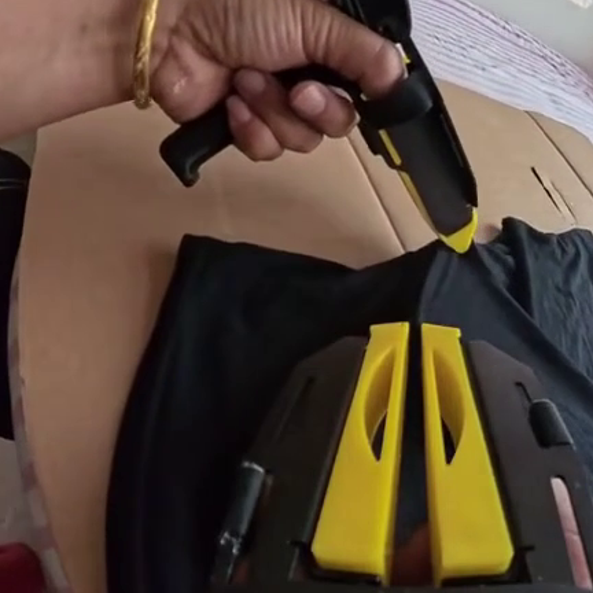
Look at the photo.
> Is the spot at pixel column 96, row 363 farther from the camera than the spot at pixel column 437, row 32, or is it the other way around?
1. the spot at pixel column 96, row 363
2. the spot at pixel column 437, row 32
2
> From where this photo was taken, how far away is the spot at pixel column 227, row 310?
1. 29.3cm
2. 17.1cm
1
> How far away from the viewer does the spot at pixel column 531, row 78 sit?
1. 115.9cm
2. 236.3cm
1
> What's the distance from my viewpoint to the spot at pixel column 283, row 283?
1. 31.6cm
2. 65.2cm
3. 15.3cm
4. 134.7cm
1
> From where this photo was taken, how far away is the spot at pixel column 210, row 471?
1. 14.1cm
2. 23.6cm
2
